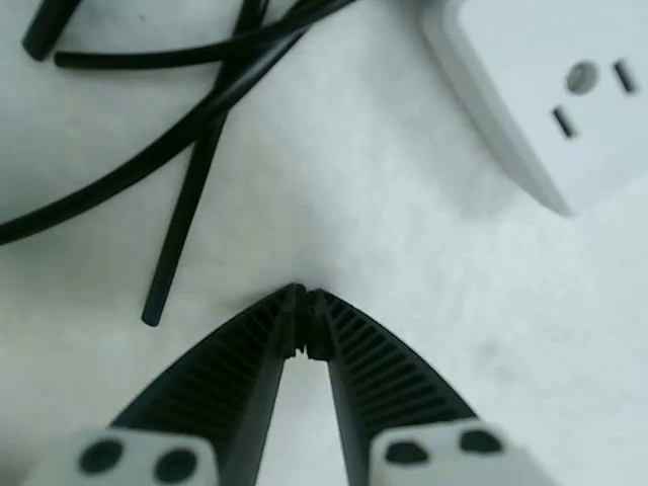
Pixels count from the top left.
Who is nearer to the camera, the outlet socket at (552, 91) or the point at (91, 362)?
the outlet socket at (552, 91)
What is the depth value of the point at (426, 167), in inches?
4.5in
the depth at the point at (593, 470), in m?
0.152m
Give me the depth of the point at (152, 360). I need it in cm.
13.5cm
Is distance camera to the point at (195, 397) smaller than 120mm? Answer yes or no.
yes
